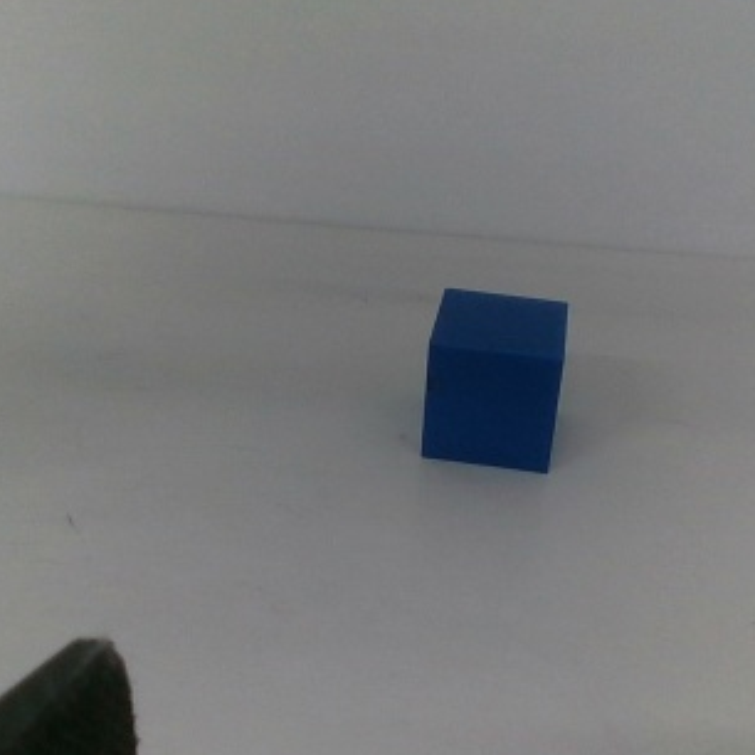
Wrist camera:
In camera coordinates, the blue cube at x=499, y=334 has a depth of 43 cm.
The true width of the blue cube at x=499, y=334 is 5 cm.
